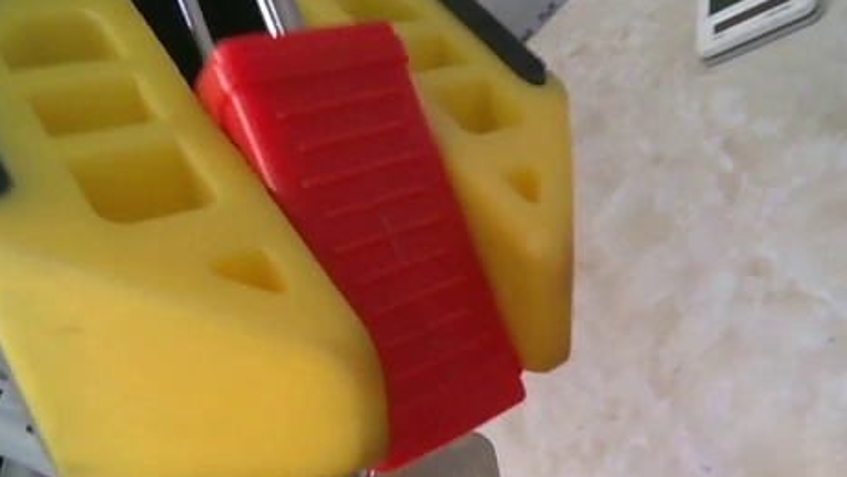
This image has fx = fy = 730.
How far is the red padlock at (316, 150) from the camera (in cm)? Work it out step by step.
Physical size ≈ 1.8 cm
Edge pixels: (261, 177), (417, 101)
Size in pixels = √((417 − 261)² + (177 − 101)²) = 174 px
Depth = focal length × physical size / size in pixels = 730 × 1.8 / 174 = 7.6 cm
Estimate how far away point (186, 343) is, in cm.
6.2
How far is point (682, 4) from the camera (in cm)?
52.9
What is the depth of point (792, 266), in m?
0.369
